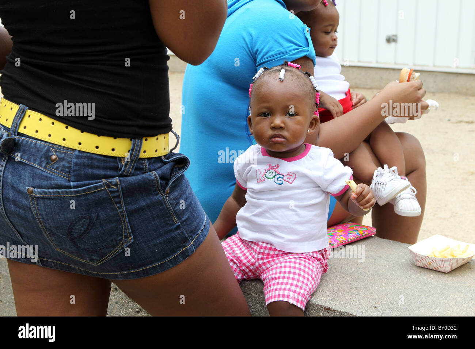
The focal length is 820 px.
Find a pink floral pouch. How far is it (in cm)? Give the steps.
Location: (348, 233)
Edge pixels: (328, 237), (375, 228)
Apparent span = √((375 - 328)² + (237 - 228)²) = 48 px
Real span ≈ 10.7 cm
Distance from the camera = focal length × real span / apparent span = 820 × 10.7 / 48 = 182.8 cm
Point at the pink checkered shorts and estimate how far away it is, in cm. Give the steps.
Location: (277, 268)
Edge pixels: (224, 252), (318, 283)
Apparent span = √((318 - 224)² + (283 - 252)²) = 99 px
Real span ≈ 19.0 cm
Distance from the camera = focal length × real span / apparent span = 820 × 19.0 / 99 = 157.4 cm
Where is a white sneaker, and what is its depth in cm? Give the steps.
Location: (387, 184)
Edge pixels: (376, 200), (397, 168)
Apparent span = √((397 - 376)² + (200 - 168)²) = 38 px
Real span ≈ 8.2 cm
Distance from the camera = focal length × real span / apparent span = 820 × 8.2 / 38 = 176.9 cm
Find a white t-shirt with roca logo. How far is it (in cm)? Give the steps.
Location: (289, 196)
Edge pixels: (238, 230), (340, 162)
Apparent span = √((340 - 238)² + (230 - 162)²) = 123 px
Real span ≈ 23.6 cm
Distance from the camera = focal length × real span / apparent span = 820 × 23.6 / 123 = 157.3 cm
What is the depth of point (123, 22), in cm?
120.0
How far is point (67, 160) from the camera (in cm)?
119.9
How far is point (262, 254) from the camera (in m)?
1.592
